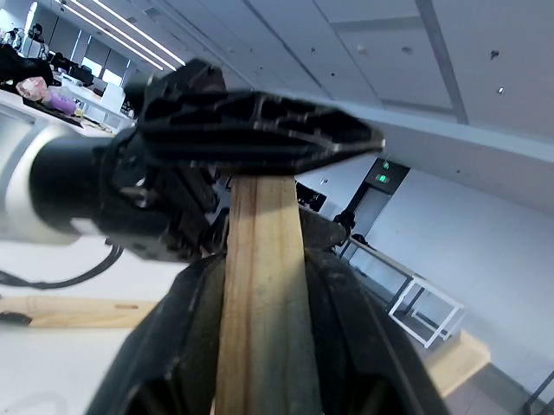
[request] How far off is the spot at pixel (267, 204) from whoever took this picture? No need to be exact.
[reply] 0.10 m
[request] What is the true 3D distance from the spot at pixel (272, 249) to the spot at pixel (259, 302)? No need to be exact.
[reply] 0.02 m
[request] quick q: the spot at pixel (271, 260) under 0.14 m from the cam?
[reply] Yes
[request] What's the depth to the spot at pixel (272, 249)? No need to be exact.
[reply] 0.09 m
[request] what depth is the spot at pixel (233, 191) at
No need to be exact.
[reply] 0.09 m
